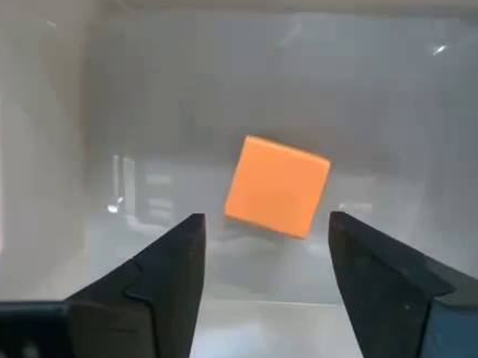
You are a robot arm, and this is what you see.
The separation between the fingertips and the orange cube measures 2cm.
